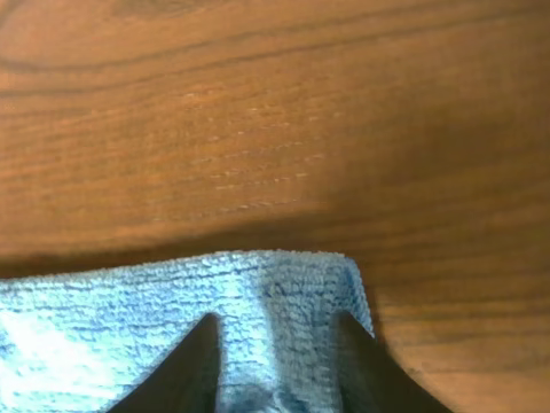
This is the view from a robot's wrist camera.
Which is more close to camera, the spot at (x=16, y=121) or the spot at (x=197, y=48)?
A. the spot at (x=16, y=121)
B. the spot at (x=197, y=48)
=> B. the spot at (x=197, y=48)
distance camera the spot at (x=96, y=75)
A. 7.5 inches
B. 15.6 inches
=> A. 7.5 inches
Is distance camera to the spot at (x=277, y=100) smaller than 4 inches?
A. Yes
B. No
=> B. No
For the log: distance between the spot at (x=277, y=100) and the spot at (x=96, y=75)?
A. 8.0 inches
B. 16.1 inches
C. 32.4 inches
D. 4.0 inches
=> D. 4.0 inches
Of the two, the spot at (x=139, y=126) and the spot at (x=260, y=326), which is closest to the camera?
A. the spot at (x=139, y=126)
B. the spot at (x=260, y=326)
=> B. the spot at (x=260, y=326)
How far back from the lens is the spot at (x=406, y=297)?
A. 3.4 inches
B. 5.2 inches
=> B. 5.2 inches
